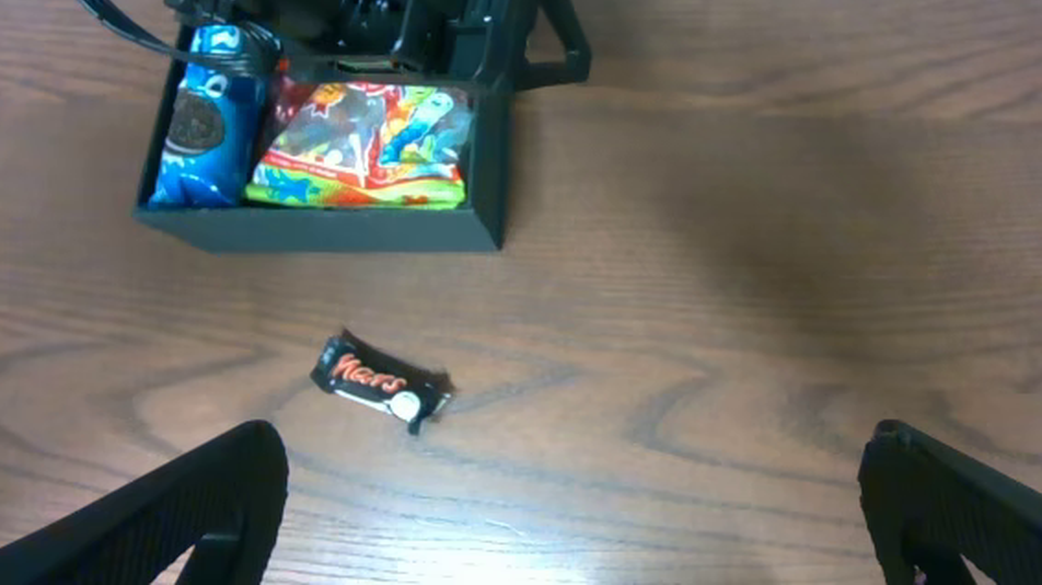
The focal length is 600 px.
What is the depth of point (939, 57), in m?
0.411
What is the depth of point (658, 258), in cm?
38.2
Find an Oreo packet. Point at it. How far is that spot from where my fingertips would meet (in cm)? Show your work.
Where the fingertips would meet: pixel (567, 470), depth ≈ 9.5 cm
Oreo packet: pixel (359, 374), depth ≈ 35.5 cm
Ahead = object depth − fingertip depth = 35.5 − 9.5 = 26.0 cm
Right of the fingertips ≈ -12.4 cm
Down from the fingertips ≈ 3.9 cm
Straight-line distance = √(ahead² + right² + down²) = √(26.0² + (-12.4)² + 3.9²) = 29.1 cm
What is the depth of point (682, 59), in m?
0.424
